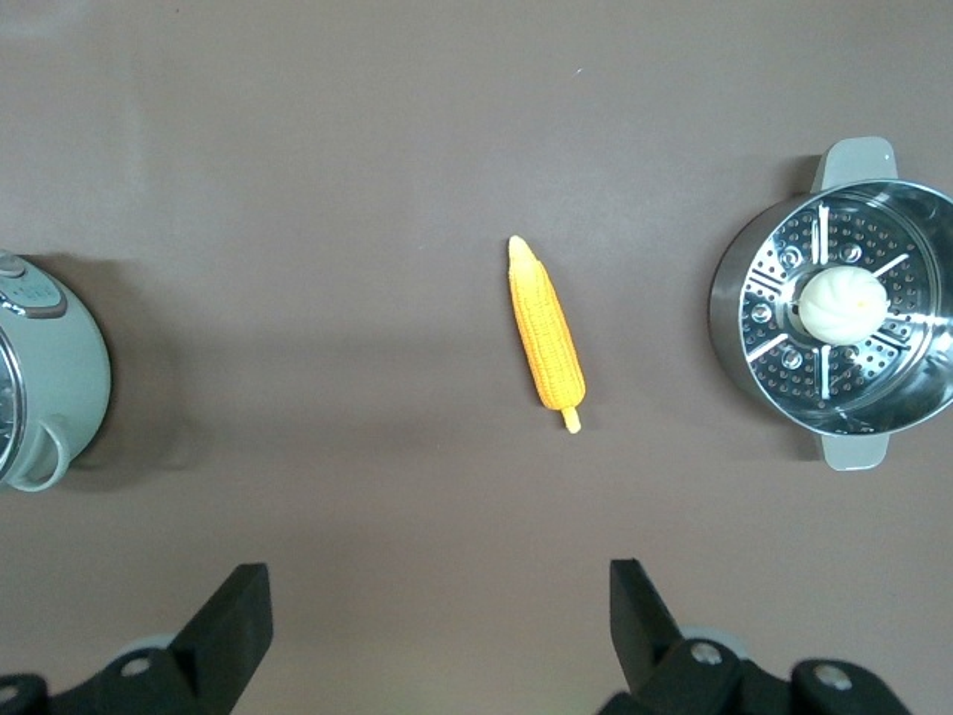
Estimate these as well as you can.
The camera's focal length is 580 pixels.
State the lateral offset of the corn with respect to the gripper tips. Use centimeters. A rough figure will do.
That's 8 cm to the right.

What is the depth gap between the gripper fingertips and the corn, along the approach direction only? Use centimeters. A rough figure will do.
Roughly 41 cm ahead of the tips.

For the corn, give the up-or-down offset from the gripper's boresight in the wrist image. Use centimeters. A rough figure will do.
Offset is 4 cm up.

